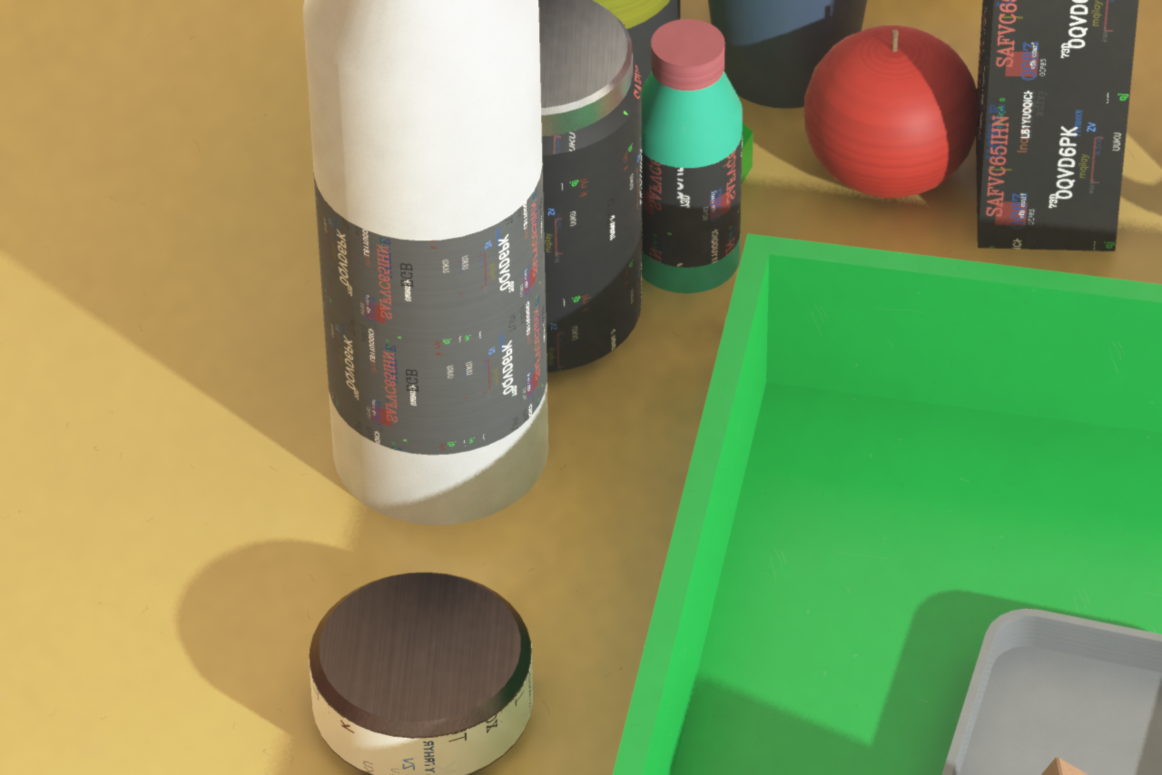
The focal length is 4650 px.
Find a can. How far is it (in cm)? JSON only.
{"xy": [421, 676], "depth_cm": 176.0}
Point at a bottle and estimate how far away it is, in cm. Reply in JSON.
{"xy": [690, 161], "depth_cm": 190.9}
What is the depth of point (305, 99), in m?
2.053
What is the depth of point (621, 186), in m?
1.870
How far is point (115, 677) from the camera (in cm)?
180.8
